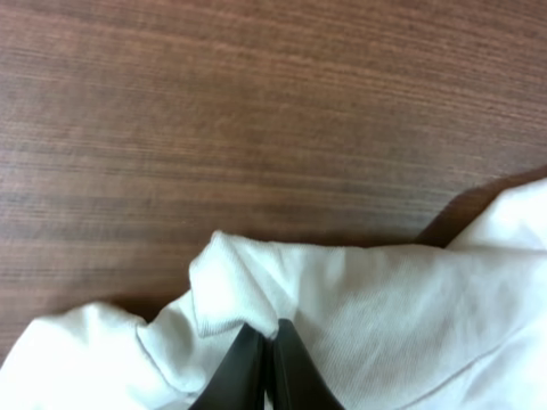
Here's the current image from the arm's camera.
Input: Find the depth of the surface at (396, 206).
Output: 139 millimetres
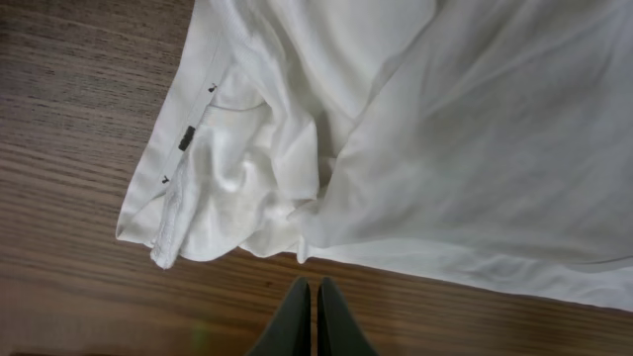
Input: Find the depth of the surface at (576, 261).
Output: 208 millimetres
